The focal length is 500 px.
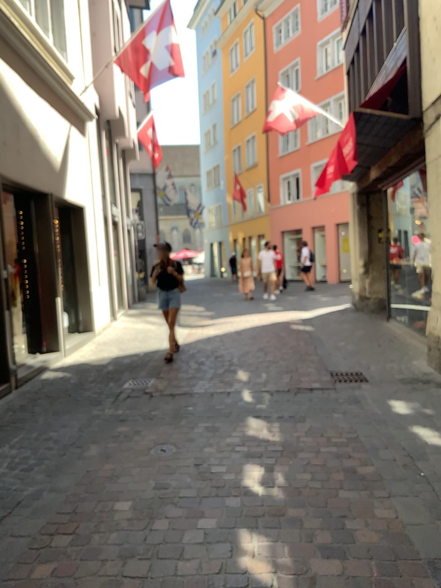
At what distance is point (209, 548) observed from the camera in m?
2.31

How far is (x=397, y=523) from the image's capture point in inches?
98.3

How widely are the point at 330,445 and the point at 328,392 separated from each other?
1398 mm

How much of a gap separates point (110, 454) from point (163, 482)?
670 millimetres

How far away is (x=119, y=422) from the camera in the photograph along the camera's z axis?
13.9 ft

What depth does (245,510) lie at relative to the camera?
8.71 ft

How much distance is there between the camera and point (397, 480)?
2965 millimetres

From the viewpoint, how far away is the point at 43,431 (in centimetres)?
410

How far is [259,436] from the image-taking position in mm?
3754

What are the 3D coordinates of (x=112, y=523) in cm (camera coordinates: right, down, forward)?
(-57, 121, 261)

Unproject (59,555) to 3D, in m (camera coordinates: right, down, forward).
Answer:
(-0.77, 1.25, 2.37)

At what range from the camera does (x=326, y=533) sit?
95.2 inches

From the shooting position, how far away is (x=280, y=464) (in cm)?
323

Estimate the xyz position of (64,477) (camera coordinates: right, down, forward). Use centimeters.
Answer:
(-102, 120, 323)
